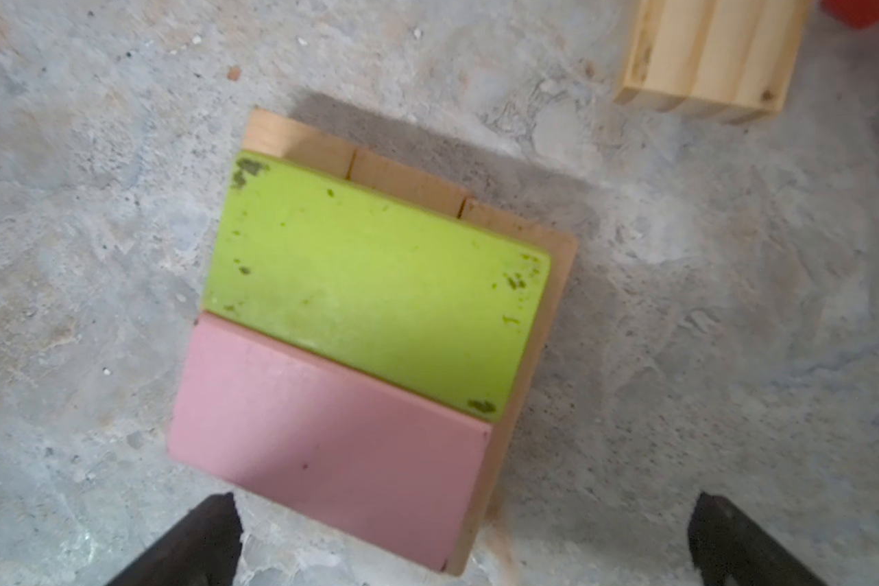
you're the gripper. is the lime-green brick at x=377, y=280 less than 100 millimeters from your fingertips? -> yes
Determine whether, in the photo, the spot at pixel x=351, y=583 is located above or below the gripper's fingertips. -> below
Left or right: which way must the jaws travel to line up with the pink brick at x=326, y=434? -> left
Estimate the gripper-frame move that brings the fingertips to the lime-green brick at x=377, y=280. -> left: 14 millimeters, up: 47 millimeters and forward: 11 millimeters
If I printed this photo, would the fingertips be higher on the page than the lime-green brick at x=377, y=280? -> no
